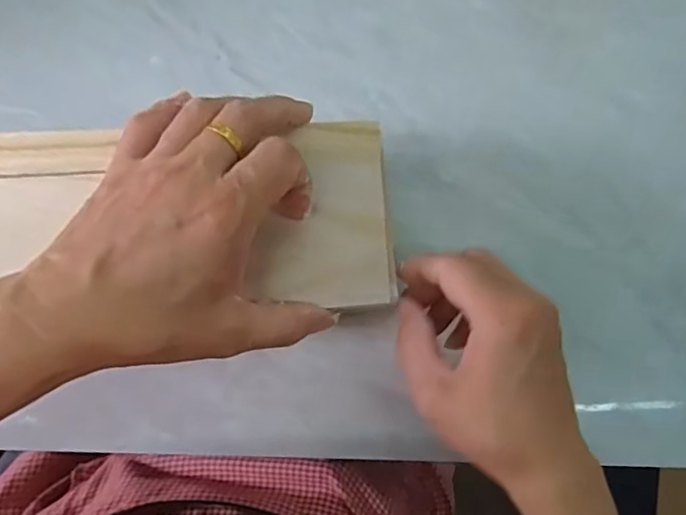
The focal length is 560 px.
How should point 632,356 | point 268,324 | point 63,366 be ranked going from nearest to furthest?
point 63,366
point 268,324
point 632,356

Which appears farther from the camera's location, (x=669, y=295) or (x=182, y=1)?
(x=182, y=1)

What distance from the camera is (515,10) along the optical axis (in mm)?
389

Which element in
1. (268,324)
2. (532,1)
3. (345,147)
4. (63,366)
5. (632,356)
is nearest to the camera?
(63,366)

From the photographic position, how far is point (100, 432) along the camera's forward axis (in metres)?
0.363

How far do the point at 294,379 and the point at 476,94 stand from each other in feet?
0.734

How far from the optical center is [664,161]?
0.364 meters

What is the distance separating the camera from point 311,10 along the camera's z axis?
397 millimetres

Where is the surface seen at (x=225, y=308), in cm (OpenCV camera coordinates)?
(-5.2, 2.5, 27.0)

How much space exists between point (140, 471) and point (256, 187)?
23.9cm

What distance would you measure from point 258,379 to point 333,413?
5.3 centimetres

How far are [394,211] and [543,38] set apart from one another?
157 millimetres

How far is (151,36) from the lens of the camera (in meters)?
0.400

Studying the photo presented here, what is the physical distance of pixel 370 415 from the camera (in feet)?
1.174

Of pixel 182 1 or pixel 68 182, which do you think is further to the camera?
pixel 182 1

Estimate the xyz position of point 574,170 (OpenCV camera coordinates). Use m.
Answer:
(0.155, -0.057, 0.364)

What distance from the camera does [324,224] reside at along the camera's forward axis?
313 mm

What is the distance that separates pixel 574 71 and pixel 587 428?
0.241 metres

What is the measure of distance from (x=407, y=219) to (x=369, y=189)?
0.064 metres

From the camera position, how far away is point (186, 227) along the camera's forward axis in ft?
0.843

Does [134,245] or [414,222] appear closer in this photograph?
[134,245]

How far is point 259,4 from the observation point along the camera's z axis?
399mm

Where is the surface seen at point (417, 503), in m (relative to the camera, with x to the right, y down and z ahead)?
(0.058, 0.192, 0.414)
